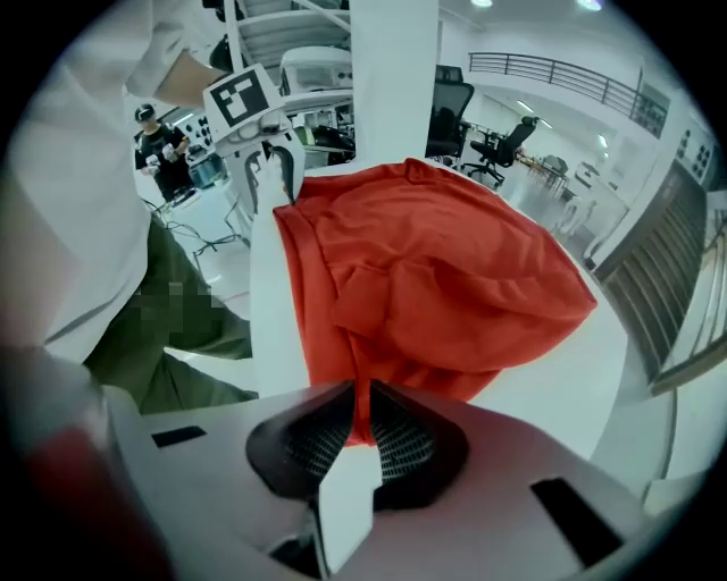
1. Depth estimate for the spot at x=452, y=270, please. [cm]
17.0
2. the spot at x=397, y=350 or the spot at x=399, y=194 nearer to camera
spot at x=397, y=350
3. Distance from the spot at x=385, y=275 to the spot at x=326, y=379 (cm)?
11.7
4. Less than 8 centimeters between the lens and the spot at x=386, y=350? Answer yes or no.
No.
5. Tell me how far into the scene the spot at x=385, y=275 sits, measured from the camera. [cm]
18.2
